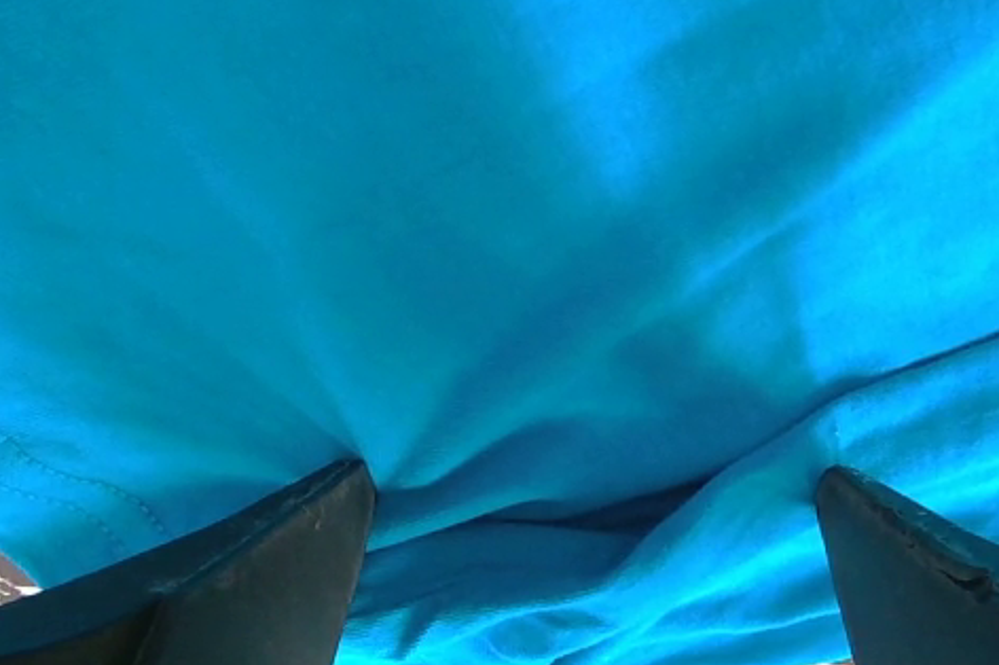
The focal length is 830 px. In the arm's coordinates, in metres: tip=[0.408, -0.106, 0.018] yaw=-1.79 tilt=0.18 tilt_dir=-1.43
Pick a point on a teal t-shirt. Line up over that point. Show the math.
Teal t-shirt: at (608, 195)
Where the gripper would land: (589, 481)
Gap right in the picture ≈ 0.002 m
Gap up in the picture ≈ 0.058 m
Picture right, in the arm's axes = (cos(yaw), sin(yaw)) = (cos(-1.79), sin(-1.79)) = (-0.217, -0.976)
Picture up, in the arm's axes = (-sin(yaw), cos(yaw)) = (0.976, -0.217)
Move = gap right · picture right + gap up · picture up = 0.002 · (-0.217, -0.976) + 0.058 · (0.976, -0.217) = (0.056, -0.015) m
New position = tip + move = (0.408, -0.106) + (0.056, -0.015) = (0.464, -0.121) m
Length of the move = √(0.056² + (-0.015)²) = 0.058 m
Already lined up (within 0.02 m)? 0.058 ≥ 0.02, so no
